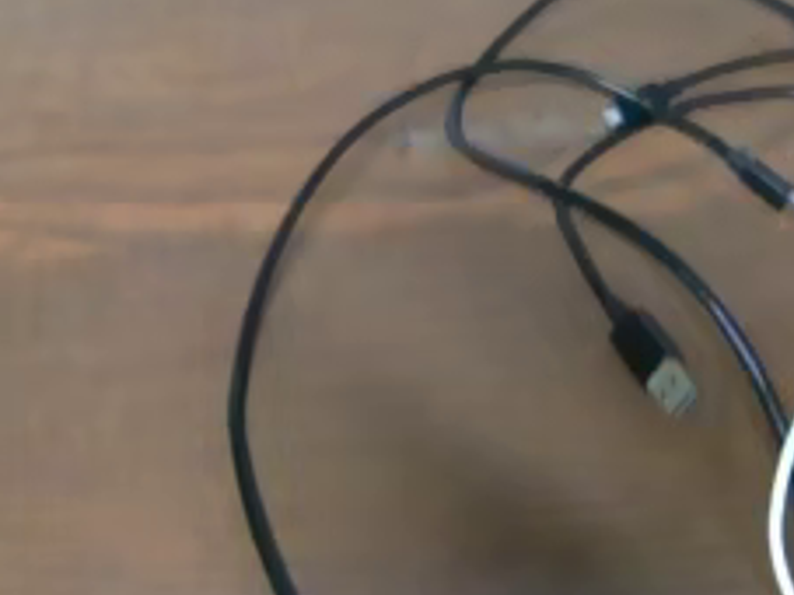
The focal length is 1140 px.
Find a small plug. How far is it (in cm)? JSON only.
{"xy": [641, 341], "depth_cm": 35.1}
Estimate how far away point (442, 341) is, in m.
0.370
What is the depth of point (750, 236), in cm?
38.4
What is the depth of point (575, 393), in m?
0.351
